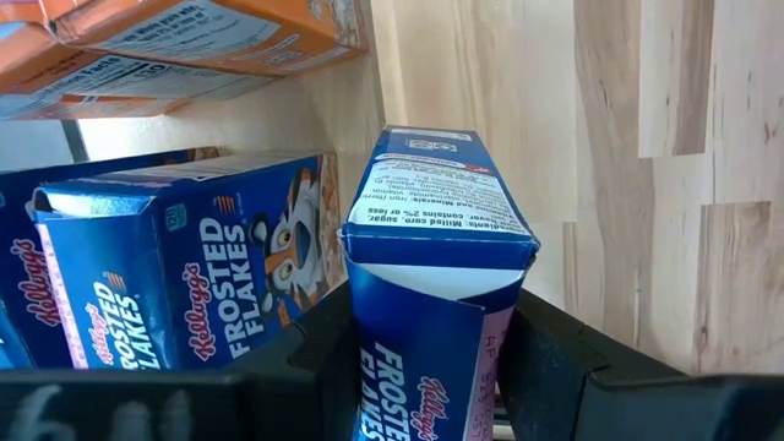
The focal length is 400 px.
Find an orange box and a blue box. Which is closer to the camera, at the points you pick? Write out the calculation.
Orange box: pixel (262, 37), depth: about 12.0 cm
Blue box: pixel (442, 244), depth: about 7.3 cm
Depths: 7.3 < 12.0
Closer: blue box
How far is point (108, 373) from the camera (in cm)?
3.6
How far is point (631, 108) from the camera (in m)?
0.297
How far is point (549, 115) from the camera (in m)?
0.313
